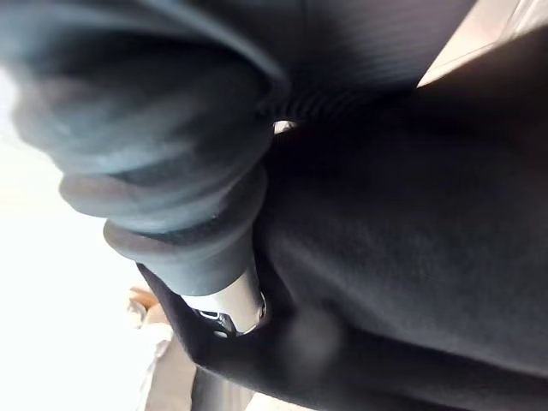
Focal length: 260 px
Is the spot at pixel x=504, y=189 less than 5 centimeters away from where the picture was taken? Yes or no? no
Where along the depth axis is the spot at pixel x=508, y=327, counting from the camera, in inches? 2.7 inches
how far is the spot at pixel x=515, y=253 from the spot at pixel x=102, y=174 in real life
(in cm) 9.8 centimeters
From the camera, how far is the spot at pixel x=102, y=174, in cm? 4.8 centimeters
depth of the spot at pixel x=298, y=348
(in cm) 9.4 centimeters
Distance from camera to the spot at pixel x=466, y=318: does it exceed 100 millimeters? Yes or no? no
